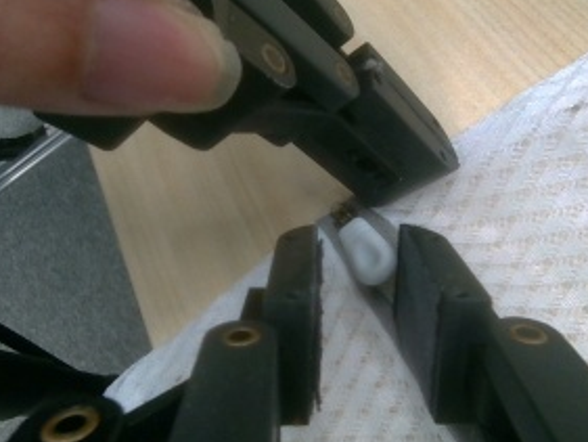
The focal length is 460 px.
Which lies at a shorter distance from the camera: the surface at (x=153, y=298) or the surface at (x=294, y=405)?
A) the surface at (x=294, y=405)
B) the surface at (x=153, y=298)
Answer:
A) the surface at (x=294, y=405)
Which lies at a shorter distance from the camera: the surface at (x=300, y=212) or the surface at (x=406, y=172)?
A) the surface at (x=406, y=172)
B) the surface at (x=300, y=212)
Answer:
A) the surface at (x=406, y=172)
Which lies at a shorter distance from the camera: the surface at (x=386, y=36) or the surface at (x=111, y=411)?
A) the surface at (x=386, y=36)
B) the surface at (x=111, y=411)
Answer:
B) the surface at (x=111, y=411)
